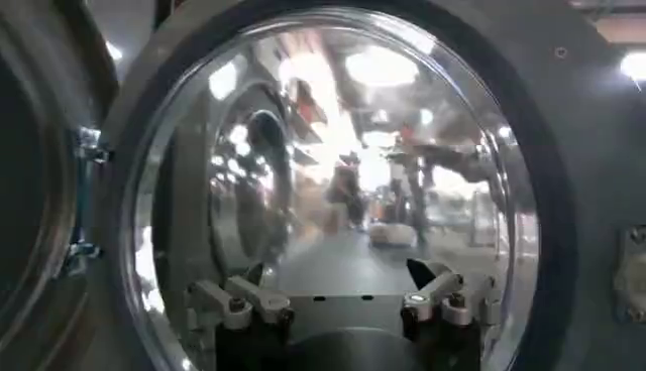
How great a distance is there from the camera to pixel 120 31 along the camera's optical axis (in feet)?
1.38

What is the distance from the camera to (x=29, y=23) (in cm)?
33.2

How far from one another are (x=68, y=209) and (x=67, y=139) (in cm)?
7.9

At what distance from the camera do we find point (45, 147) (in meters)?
0.36

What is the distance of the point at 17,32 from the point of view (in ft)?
1.07

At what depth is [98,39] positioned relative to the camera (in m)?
0.39

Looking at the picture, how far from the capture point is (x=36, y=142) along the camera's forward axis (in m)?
0.36

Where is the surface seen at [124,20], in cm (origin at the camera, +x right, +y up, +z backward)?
(-25.7, 21.8, -42.6)

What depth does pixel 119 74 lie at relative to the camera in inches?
16.66

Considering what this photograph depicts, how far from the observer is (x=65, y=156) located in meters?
0.38

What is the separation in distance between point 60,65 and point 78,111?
0.05 metres

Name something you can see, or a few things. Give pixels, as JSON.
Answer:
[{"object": "door glass", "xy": [343, 151]}]

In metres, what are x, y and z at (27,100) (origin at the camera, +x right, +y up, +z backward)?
(-0.310, 0.094, -0.347)
